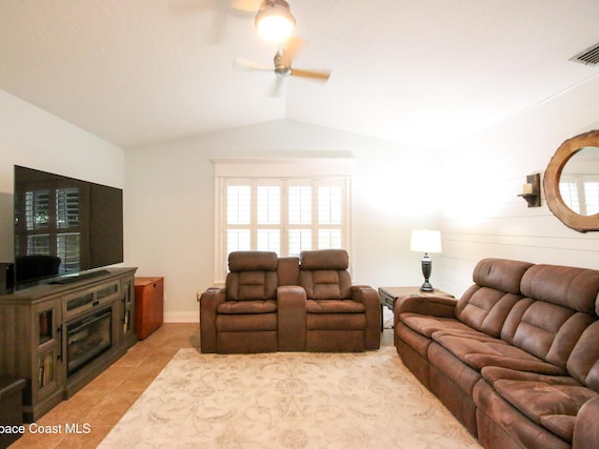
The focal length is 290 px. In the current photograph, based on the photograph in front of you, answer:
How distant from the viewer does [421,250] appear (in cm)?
383

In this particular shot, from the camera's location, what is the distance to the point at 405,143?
4.58m

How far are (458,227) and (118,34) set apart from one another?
4.17 metres

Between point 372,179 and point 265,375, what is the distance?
314 cm

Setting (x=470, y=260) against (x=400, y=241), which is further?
(x=400, y=241)

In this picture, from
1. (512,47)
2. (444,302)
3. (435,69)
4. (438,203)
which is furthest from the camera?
(438,203)

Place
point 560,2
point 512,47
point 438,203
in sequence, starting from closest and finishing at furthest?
point 560,2, point 512,47, point 438,203

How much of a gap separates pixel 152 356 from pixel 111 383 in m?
0.57

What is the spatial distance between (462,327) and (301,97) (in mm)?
3052

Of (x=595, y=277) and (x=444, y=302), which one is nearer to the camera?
(x=595, y=277)

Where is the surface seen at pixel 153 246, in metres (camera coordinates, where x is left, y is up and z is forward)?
(2.22, -0.34, 4.31)

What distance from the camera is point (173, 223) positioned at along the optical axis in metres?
4.35

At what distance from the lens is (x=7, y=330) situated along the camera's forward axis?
2002 millimetres

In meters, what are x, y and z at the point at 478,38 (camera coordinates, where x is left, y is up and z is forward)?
(-1.24, 1.30, 2.11)

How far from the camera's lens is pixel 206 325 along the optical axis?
10.4 feet

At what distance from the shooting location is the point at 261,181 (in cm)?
440

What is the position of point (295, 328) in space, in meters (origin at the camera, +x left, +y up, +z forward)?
(0.06, -1.17, 3.28)

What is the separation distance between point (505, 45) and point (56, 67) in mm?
3404

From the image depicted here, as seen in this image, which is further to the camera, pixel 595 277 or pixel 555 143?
pixel 555 143

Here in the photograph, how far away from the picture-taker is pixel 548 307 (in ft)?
7.39

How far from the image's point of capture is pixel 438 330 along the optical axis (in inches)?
99.7

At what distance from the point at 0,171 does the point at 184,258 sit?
2.34m

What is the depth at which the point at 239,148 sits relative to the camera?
14.6 ft
